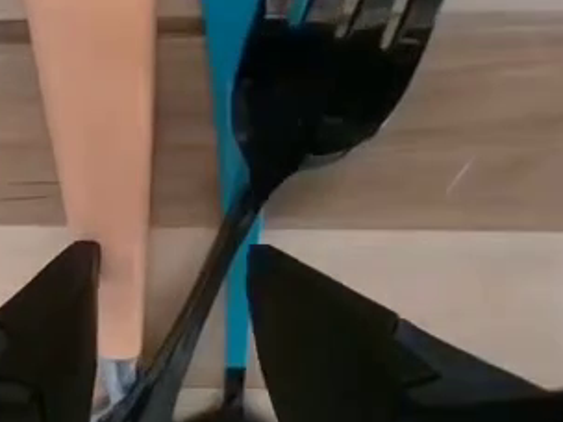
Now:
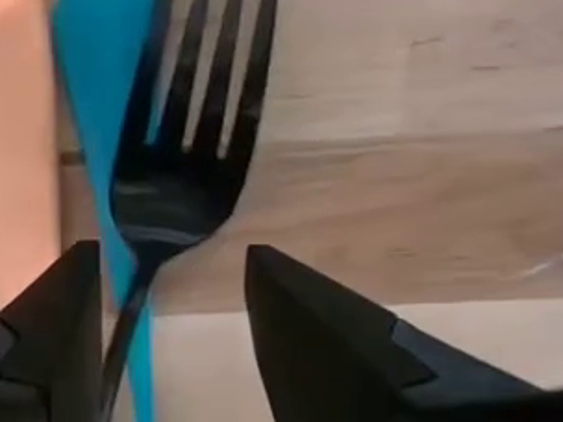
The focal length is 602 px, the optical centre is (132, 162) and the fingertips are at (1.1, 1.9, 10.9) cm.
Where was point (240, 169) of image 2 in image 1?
[409, 59]
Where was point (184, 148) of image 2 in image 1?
[335, 37]
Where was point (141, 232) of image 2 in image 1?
[262, 143]
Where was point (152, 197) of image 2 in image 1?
[285, 98]
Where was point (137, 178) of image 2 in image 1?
[269, 74]
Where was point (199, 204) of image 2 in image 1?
[343, 110]
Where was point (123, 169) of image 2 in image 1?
[251, 62]
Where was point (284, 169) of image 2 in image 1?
[476, 49]
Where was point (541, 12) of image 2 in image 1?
out of view
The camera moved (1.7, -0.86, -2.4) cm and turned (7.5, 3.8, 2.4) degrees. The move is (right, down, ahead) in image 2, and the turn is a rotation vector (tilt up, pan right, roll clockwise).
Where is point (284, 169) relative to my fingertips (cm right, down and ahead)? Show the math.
Match in image 1: (476, 49)
Lens distortion: small
Without the rotation = (476, 49) rotated by (-7.5, -3.8, -2.4) degrees = (417, 119)
Parallax in x = 417 − 284 = 133 px
Pixels from centre = 417 − 132 = 285 px
Depth = (focal length × move right − pixels from centre × move ahead) / parallax = (602 × 1.7 − 285 × (-2.4)) / 133 = (1023.4 − (-684)) / 133 = 1707.4 / 133 = 12.8 cm
Right of the camera = (x − centre x) × depth / focal length = (284 − 132) × 12.8 / 602 = 3.2 cm
Down from the camera = (y − centre y) × depth / focal length = (169 − 162) × 12.8 / 602 = 0.1 cm
From the fingertips = (right, down, depth) − fingertips = (3.2, 0.1, 12.8) − (1.1, 1.9, 10.9) = (2.1, -1.8, 1.9) cm
Is that point where the fingertips would close? no
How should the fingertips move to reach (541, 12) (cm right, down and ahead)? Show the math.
Match in image 1: out of view, so can't triangulate
Estimated depth ≈ 10.8 cm
Right of the camera = (x − centre x) × depth / focal length = (541 − 132) × 10.8 / 602 = 7.3 cm
Down from the camera = (y − centre y) × depth / focal length = (12 − 162) × 10.8 / 602 = -2.7 cm
From the fingertips = (right, down, depth) − fingertips = (7.3, -2.7, 10.8) − (1.1, 1.9, 10.9) = (6.2, -4.6, -0.1) cm
Is that point where the fingertips would close? no
